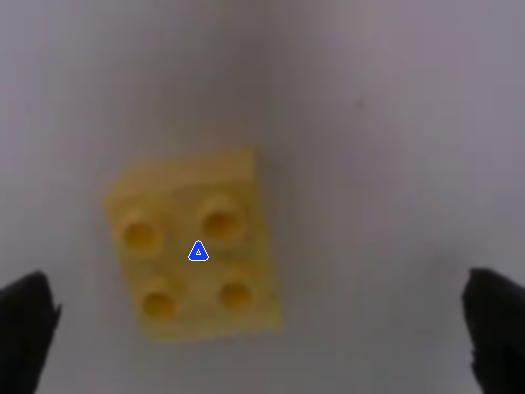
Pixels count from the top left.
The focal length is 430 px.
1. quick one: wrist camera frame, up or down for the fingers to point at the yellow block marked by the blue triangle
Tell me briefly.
Up, in the camera frame.
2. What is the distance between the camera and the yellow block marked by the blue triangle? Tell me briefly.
Maybe 8.8 cm.
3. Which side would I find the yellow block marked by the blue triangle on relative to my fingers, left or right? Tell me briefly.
Left, no doubt.
